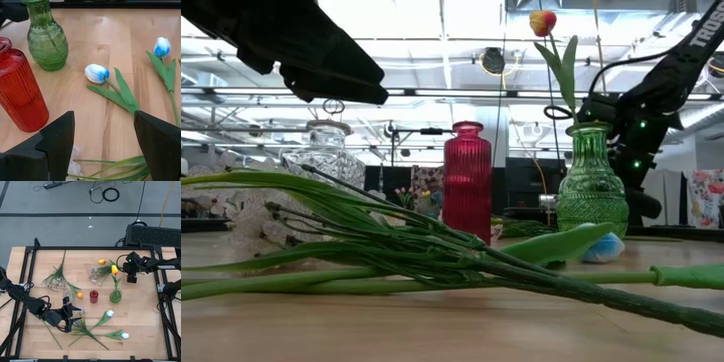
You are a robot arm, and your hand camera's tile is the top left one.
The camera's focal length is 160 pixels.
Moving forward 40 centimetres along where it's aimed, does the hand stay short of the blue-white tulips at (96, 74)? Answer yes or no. No
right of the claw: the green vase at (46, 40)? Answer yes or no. No
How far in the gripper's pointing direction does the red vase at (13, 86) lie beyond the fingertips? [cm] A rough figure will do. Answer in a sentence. Along the tool axis, the red vase at (13, 86) sits beyond the tool tip by 7 centimetres.
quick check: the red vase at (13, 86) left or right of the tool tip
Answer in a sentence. Relative to the gripper, the red vase at (13, 86) is on the left.
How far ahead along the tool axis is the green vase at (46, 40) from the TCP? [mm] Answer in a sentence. For the fingertips to be even with the green vase at (46, 40), the arm must advance 193 millimetres.
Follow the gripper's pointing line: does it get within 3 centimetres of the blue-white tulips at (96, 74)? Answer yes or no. Yes
